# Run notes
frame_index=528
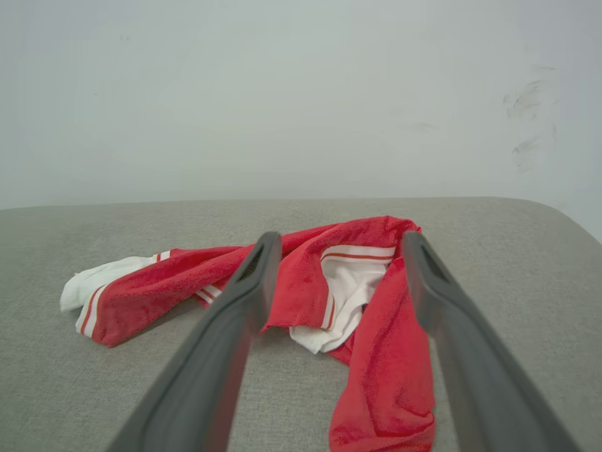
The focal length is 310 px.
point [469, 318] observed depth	7.0 cm
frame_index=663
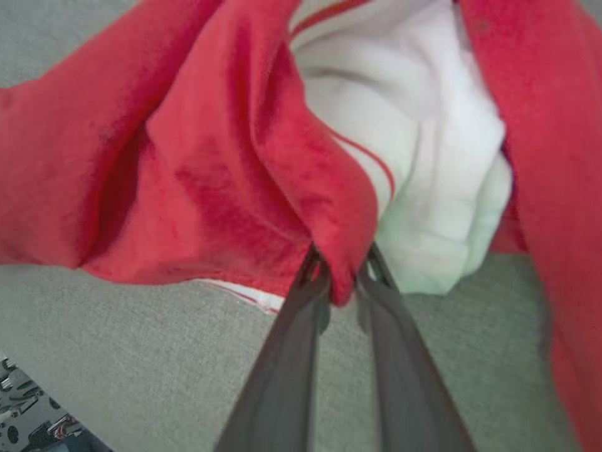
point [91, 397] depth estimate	17.0 cm
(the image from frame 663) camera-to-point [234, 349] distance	14.1 cm
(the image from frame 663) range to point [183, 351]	15.0 cm
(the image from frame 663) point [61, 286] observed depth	17.8 cm
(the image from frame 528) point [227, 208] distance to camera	49.5 cm
